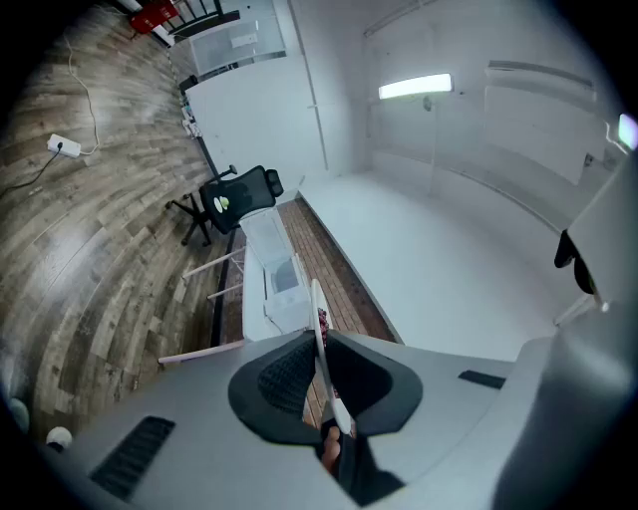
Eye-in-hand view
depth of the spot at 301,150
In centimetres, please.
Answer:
Depth: 263.3 centimetres.
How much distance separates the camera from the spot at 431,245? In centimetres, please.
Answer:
Roughly 121.0 centimetres.
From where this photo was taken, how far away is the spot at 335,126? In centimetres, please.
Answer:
Roughly 248.7 centimetres from the viewpoint.
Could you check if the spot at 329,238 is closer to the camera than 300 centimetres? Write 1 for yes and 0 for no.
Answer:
1
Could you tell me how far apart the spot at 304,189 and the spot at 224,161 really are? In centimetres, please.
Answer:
roughly 166.4 centimetres
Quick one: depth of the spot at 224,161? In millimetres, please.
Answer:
Roughly 2260 millimetres.
